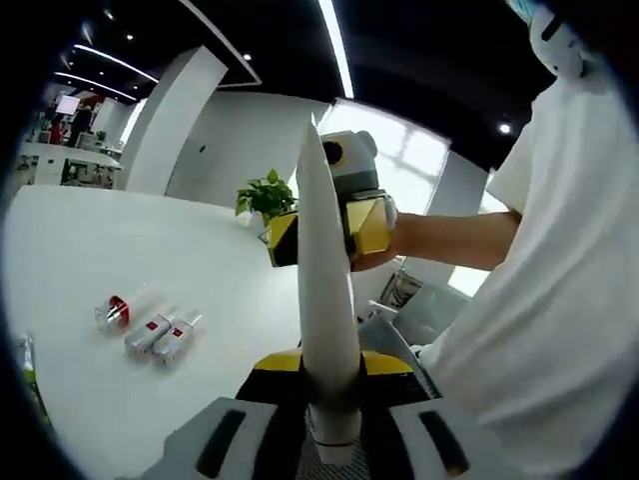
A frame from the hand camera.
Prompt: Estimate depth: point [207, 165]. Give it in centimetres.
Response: 263.2 centimetres.

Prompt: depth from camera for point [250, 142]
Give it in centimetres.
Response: Depth: 256.4 centimetres.

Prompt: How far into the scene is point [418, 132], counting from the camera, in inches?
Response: The depth is 95.1 inches.

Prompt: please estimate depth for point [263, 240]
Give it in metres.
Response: 1.068 metres, roughly.

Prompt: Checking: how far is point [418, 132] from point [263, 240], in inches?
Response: About 104.0 inches, straight-line.

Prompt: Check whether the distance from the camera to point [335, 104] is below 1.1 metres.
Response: No

